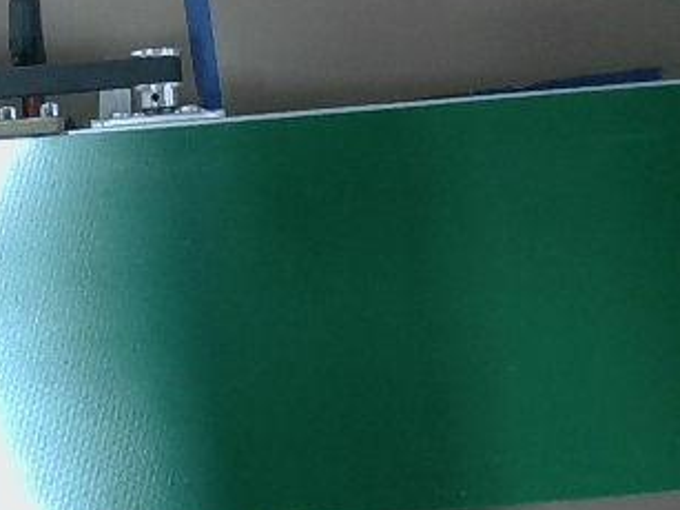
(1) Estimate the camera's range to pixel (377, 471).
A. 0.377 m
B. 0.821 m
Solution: A
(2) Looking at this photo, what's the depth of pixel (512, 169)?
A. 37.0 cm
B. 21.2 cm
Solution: A
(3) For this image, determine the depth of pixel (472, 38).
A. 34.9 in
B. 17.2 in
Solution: B
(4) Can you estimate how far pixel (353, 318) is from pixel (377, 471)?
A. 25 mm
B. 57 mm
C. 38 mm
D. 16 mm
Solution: B
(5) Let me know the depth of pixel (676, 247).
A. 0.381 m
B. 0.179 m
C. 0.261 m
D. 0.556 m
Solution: A
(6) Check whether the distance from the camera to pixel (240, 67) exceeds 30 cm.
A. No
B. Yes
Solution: B
